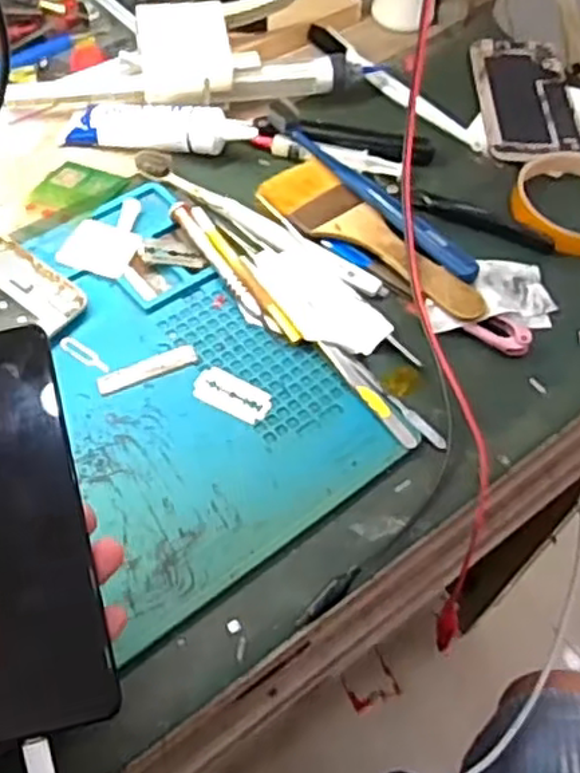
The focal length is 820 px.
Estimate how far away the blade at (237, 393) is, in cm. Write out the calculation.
Edge pixels: (196, 378), (269, 414)
Real size ≈ 4.5 cm
Size in the image = √((269 - 196)² + (414 - 378)²) = 81 px
Depth = focal length × real size / size in the image = 820 × 4.5 / 81 = 45.6 cm
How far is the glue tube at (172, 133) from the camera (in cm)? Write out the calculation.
Edge pixels: (69, 128), (258, 134)
Real size ≈ 12.9 cm
Size in the image = √((258 - 69)² + (134 - 128)²) = 189 px
Depth = focal length × real size / size in the image = 820 × 12.9 / 189 = 56.0 cm
